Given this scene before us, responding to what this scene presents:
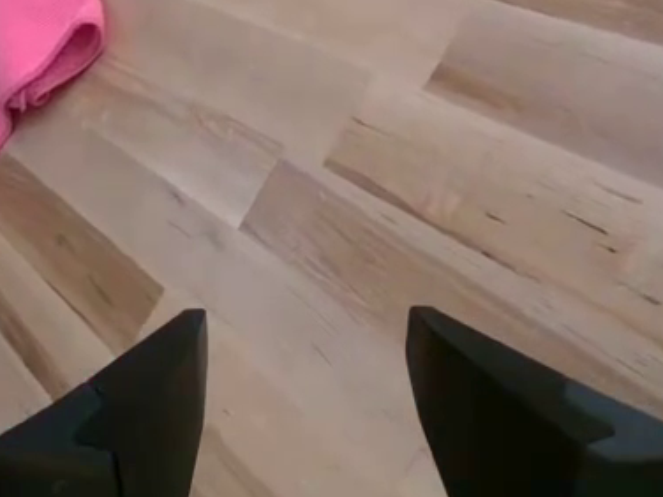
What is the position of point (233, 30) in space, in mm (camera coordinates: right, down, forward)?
(-51, -113, 290)

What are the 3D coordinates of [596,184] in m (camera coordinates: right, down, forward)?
(0.089, -0.022, 0.207)

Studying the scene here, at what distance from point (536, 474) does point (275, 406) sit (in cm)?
18.1

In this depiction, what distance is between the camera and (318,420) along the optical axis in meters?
0.23

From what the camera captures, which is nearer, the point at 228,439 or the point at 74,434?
the point at 74,434

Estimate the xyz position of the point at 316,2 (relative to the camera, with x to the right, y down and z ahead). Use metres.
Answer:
(-0.008, -0.118, 0.272)

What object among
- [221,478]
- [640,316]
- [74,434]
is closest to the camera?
[74,434]

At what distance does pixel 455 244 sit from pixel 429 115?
55 mm

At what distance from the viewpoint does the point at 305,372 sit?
0.776 feet

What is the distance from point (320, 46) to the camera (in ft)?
0.87

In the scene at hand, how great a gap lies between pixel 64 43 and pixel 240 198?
0.16 metres

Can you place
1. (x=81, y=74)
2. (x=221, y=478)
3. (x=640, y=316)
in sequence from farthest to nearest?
(x=81, y=74) > (x=221, y=478) > (x=640, y=316)

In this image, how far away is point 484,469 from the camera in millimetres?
81

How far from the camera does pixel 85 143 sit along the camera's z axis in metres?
0.32

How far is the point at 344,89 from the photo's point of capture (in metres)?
0.26

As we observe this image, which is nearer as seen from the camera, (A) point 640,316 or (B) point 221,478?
(A) point 640,316

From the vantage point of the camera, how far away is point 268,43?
27.9 centimetres

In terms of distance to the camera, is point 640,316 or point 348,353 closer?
point 640,316

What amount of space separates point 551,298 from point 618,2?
0.11 metres

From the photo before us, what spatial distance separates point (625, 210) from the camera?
202 mm

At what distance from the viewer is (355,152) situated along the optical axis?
0.25 m

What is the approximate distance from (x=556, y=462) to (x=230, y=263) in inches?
8.26

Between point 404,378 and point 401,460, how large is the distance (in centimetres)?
3.0
